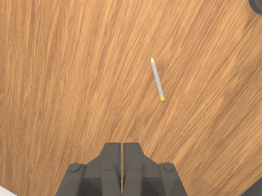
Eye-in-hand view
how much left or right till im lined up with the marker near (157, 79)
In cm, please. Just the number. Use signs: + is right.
9.0

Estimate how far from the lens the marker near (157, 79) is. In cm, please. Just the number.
35.7

